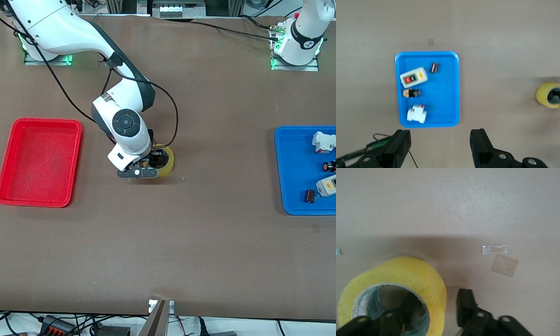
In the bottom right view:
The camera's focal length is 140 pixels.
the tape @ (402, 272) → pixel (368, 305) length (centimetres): 7.2
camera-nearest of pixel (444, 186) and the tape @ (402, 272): tape @ (402, 272)
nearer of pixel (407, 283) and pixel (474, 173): pixel (407, 283)
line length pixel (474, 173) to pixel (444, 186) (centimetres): 3.6
